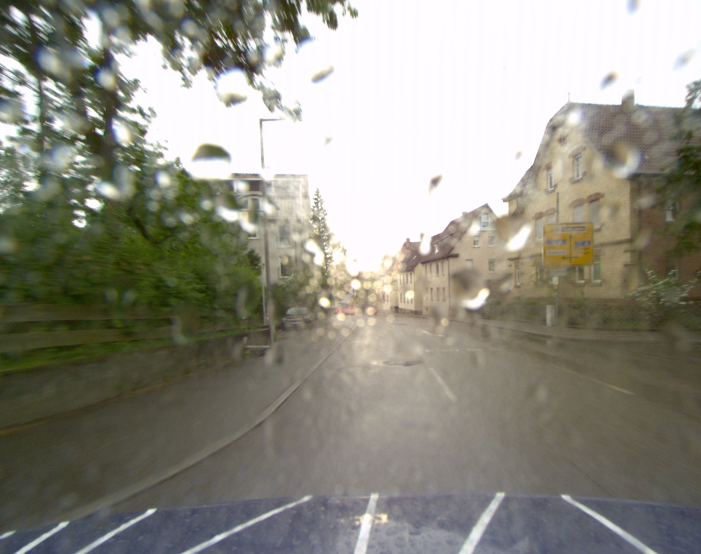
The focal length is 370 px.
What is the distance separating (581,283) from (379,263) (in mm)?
56980

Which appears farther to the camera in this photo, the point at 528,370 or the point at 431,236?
the point at 431,236

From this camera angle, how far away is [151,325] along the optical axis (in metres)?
7.44

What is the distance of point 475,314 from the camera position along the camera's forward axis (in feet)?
106

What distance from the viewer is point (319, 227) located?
1384 inches

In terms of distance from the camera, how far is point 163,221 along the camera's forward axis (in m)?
10.7

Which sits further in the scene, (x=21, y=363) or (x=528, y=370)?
(x=528, y=370)

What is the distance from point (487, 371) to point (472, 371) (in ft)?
1.07

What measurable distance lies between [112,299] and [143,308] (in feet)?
1.58

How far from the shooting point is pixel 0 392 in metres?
4.42

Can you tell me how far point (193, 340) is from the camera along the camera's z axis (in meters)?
9.17

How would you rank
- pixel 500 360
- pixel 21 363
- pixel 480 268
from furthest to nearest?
1. pixel 480 268
2. pixel 500 360
3. pixel 21 363

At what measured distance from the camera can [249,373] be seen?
8995 mm

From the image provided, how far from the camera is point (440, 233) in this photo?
5150 cm

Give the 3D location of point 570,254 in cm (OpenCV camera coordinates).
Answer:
(1063, -107, 1731)

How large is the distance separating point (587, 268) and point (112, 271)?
22.5 m

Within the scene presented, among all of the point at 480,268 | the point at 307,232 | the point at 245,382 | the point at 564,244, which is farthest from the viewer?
the point at 480,268

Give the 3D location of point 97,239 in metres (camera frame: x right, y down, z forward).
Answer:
(-4.06, -0.58, 6.42)

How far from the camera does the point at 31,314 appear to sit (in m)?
5.51

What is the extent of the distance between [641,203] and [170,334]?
2106 cm

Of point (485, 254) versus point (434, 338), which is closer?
point (434, 338)

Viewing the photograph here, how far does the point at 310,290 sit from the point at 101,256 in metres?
22.8

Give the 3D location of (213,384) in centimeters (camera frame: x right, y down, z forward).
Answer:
(-278, 222, 772)
